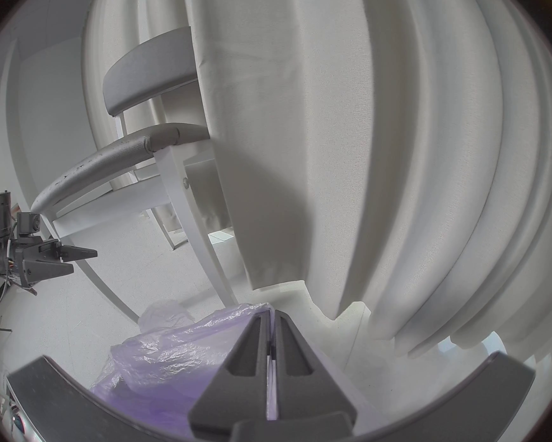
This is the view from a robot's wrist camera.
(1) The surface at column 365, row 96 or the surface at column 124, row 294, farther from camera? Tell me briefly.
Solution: The surface at column 124, row 294 is further away.
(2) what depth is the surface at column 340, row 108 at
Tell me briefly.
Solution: About 16.3cm from the camera.
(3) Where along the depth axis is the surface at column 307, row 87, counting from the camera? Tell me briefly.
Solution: Its depth is about 21.0cm.
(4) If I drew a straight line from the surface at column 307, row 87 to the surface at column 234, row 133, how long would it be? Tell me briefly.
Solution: The distance is about 13.5cm.
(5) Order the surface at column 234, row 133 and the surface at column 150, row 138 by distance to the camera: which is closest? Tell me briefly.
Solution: The surface at column 150, row 138 is closer.
